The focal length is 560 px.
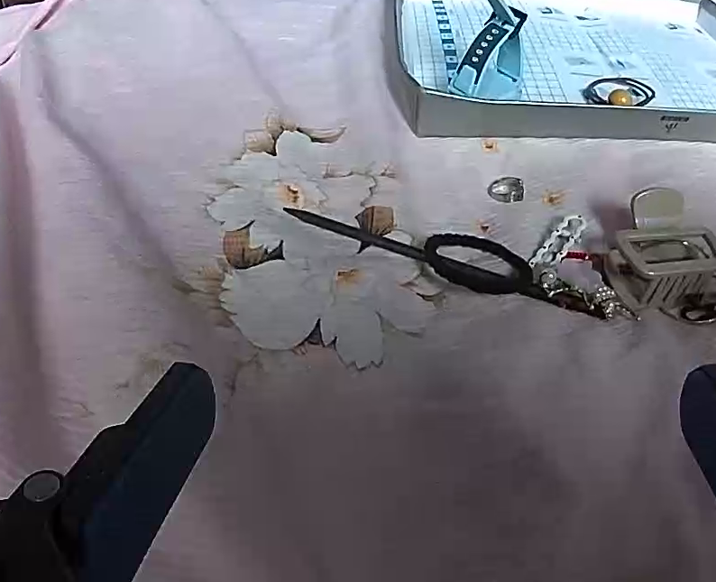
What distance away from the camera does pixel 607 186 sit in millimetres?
323

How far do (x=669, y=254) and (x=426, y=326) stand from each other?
0.13 metres

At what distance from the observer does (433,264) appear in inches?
10.73

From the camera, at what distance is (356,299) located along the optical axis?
0.819ft

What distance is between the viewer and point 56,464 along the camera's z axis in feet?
0.59

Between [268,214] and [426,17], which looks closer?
[268,214]

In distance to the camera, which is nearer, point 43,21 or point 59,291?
point 59,291

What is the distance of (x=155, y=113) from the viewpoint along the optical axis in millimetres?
345

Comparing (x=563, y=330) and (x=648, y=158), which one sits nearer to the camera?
(x=563, y=330)

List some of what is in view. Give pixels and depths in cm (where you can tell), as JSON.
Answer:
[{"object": "white bead chain", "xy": [555, 236]}, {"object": "amber bead", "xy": [617, 92], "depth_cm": 34.7}, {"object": "blue strap", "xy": [485, 43], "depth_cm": 33.2}, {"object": "black hair stick", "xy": [368, 236], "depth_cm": 28.5}, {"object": "ring", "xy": [505, 188]}]

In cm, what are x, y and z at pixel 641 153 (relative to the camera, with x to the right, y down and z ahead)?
(19.7, -9.3, 34.2)

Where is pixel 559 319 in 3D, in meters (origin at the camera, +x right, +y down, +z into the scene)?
(0.093, 0.015, 0.246)

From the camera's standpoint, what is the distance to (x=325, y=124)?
1.154 ft

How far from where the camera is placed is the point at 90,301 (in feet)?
0.74

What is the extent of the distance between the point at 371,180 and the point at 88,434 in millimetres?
205

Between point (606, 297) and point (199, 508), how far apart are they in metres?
0.21

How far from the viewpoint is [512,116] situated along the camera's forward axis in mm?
342

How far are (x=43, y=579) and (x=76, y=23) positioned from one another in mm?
501
